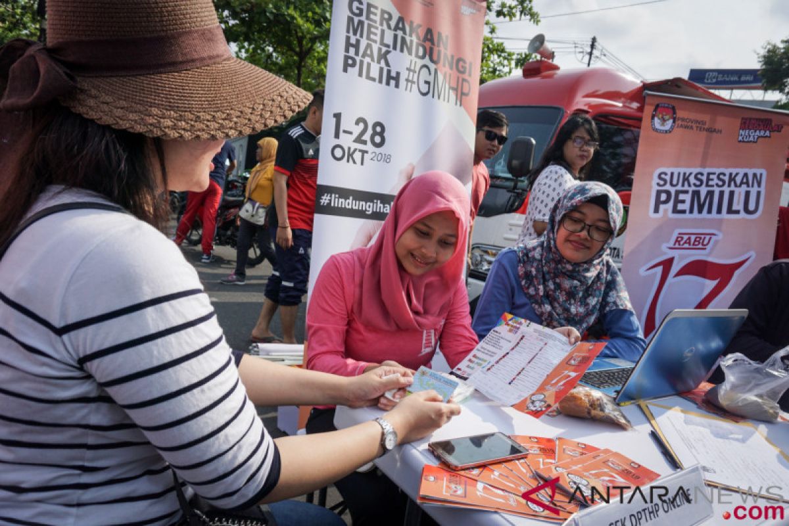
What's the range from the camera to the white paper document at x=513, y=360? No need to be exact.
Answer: Approx. 132 centimetres.
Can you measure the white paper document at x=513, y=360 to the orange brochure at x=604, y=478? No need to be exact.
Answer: Approx. 34 centimetres.
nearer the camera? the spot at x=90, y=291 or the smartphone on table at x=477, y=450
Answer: The spot at x=90, y=291.
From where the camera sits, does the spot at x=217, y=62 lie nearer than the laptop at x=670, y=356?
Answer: Yep.
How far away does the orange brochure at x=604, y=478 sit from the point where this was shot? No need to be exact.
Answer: Approx. 102 centimetres.
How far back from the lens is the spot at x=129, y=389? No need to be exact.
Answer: Approx. 78 centimetres.
